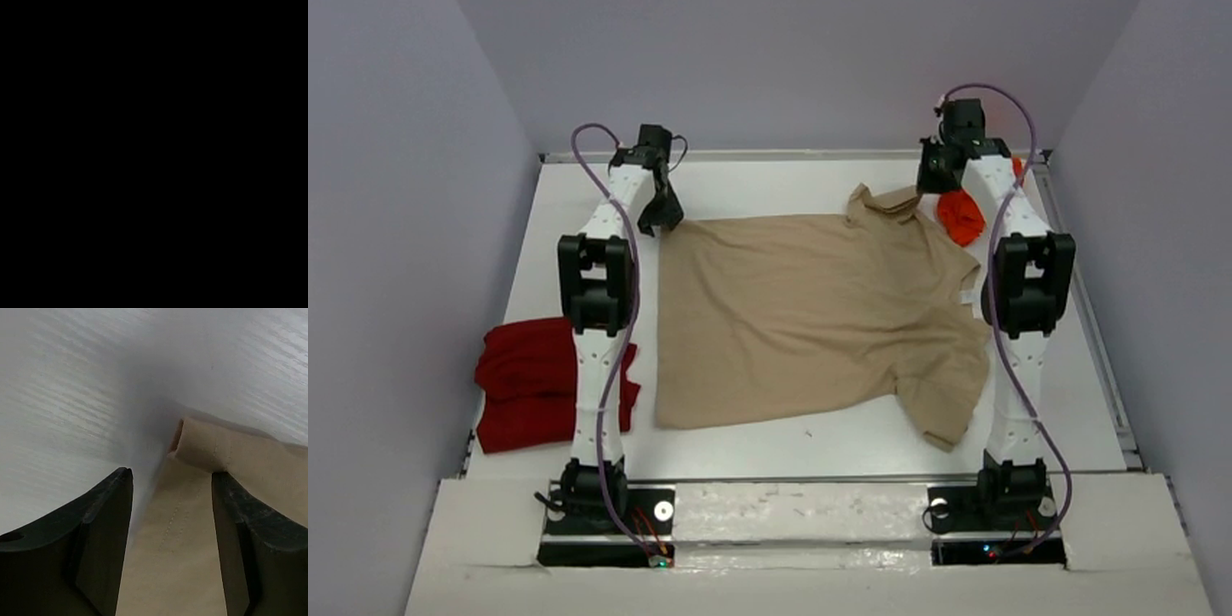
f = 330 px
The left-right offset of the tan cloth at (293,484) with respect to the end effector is 5.7 cm right.
